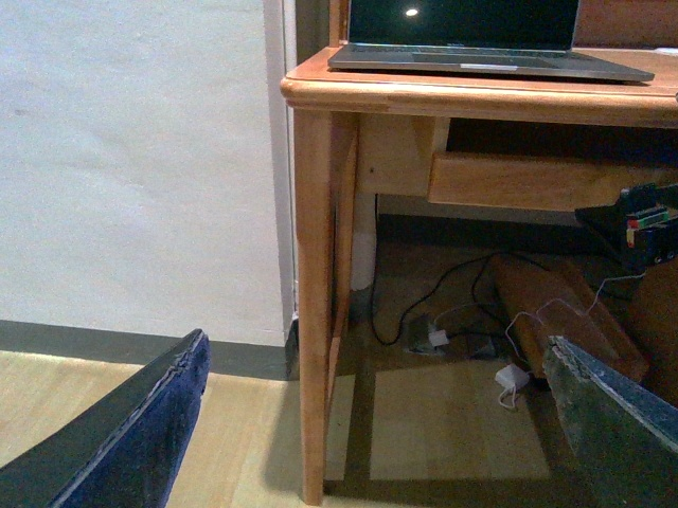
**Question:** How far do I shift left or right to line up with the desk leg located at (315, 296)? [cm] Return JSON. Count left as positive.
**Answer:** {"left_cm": 3.7}

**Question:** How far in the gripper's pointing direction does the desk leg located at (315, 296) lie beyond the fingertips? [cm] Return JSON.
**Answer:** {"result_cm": 34.6}

